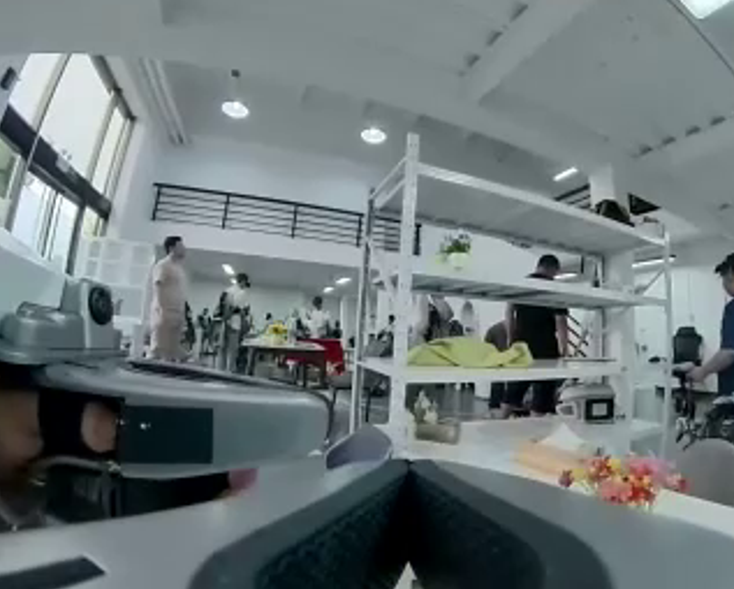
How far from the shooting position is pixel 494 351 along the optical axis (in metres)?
1.551

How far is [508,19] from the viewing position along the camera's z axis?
1.645 meters

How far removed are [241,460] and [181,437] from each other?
24mm

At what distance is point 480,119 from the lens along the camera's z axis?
228.8 cm

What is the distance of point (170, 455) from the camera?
0.111 m

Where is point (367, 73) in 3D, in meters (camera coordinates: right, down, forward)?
(-0.023, -1.461, 2.097)

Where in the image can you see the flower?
(626, 476)

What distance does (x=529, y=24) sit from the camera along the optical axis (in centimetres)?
152.1

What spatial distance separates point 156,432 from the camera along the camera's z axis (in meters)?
0.110

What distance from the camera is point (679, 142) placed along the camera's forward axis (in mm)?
2265

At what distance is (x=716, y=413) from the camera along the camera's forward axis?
144.3cm

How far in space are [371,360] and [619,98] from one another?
259.6 cm

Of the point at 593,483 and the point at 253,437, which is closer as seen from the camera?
the point at 253,437

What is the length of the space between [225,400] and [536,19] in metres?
2.247

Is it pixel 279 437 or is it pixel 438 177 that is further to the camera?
pixel 438 177

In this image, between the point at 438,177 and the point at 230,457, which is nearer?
the point at 230,457

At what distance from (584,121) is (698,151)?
1084 mm

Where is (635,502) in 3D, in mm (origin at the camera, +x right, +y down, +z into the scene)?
(423, 337, 417)
